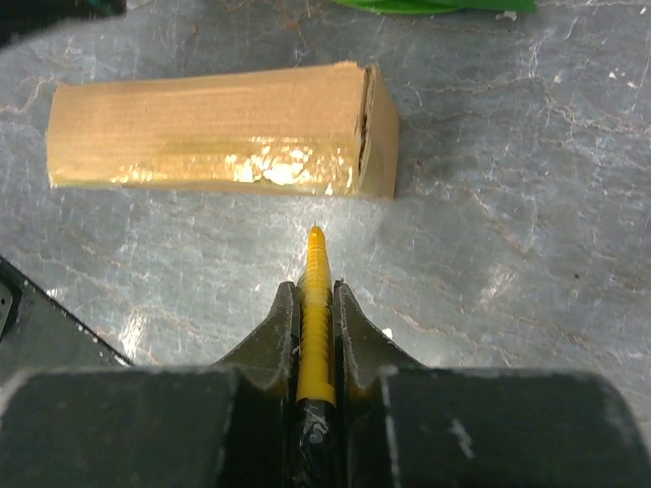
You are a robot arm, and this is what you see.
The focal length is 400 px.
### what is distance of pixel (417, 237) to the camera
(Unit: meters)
Around 0.250 meters

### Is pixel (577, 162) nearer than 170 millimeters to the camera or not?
No

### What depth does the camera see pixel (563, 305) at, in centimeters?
Around 22.7 centimeters

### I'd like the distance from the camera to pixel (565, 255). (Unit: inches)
Around 8.8 inches

